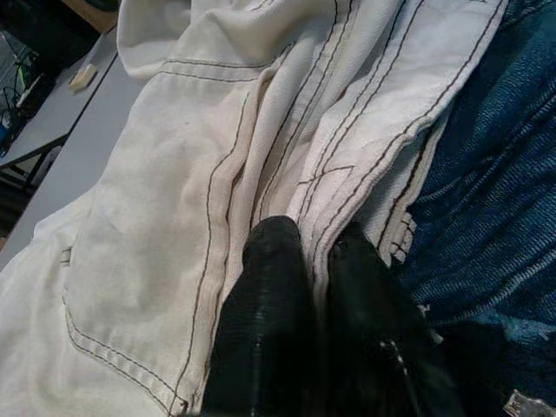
Query: Measure the point at (310,84) to the blue denim @ (486,174), straight line. Roughly is fine.
Result: 0.07m
Query: Identify whichever of the point at (261,122) and the blue denim @ (486,174) lies farther from the camera.
Result: The point at (261,122)
Query: What distance separates the point at (310,84) from the camera? Roughly is fine.
Result: 0.13m
Query: From where this photo was taken, how far away is the point at (416,277)? Roughly is fine.
Result: 0.10m
Query: Tell me how far into the scene the point at (379,71) sits, measured from the camera. Roughly is fine.
Result: 0.12m
